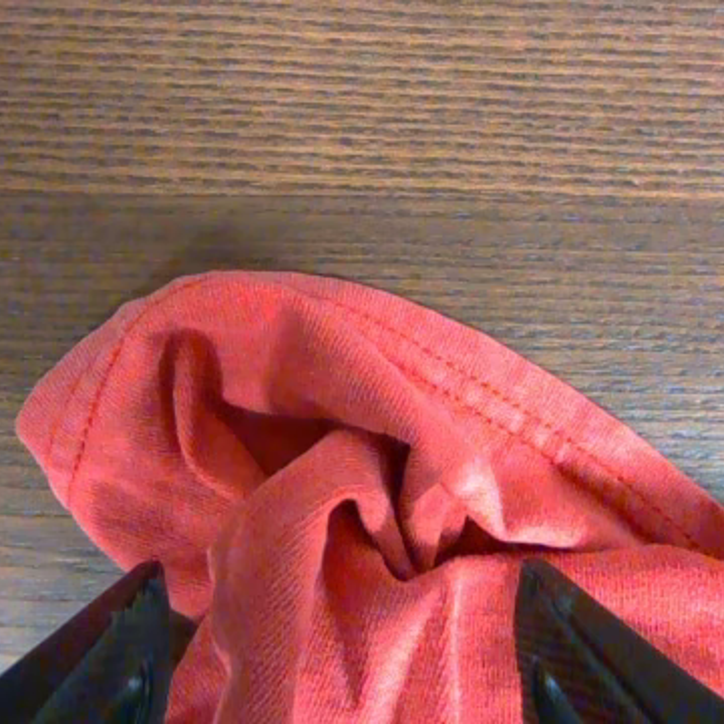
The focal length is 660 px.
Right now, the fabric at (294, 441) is 3.7 centimetres from the gripper tips.
